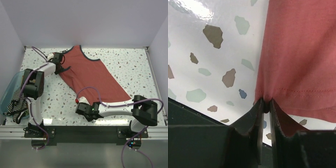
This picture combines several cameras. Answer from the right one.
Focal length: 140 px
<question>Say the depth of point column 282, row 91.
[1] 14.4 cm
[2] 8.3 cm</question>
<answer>1</answer>
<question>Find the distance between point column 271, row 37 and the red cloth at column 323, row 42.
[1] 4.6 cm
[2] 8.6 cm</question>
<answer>1</answer>
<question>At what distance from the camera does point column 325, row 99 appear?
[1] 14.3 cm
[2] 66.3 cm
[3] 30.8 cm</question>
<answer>1</answer>
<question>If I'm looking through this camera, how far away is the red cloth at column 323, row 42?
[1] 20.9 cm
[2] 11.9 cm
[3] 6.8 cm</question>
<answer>2</answer>
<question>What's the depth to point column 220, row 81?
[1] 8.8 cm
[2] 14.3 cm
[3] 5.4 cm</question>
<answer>2</answer>
